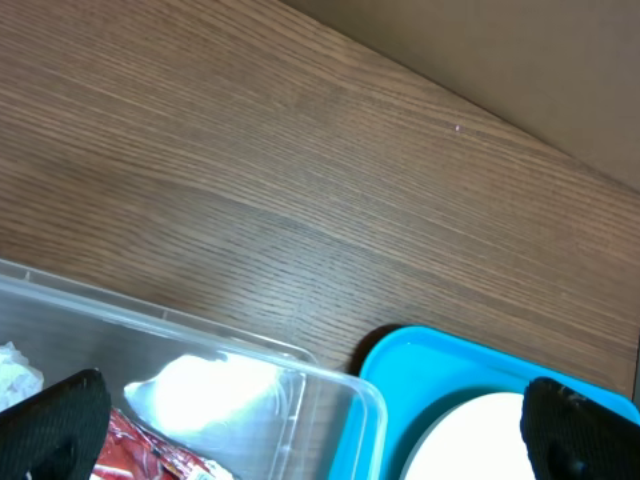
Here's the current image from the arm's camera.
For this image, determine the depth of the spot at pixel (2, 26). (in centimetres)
28.2 centimetres
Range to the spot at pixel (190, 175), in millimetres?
310 millimetres
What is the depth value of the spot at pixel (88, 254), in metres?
0.283 metres
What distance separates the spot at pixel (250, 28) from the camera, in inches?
13.3 inches
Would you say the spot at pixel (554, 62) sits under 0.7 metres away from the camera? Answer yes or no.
yes
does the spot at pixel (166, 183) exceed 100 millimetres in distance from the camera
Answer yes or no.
yes
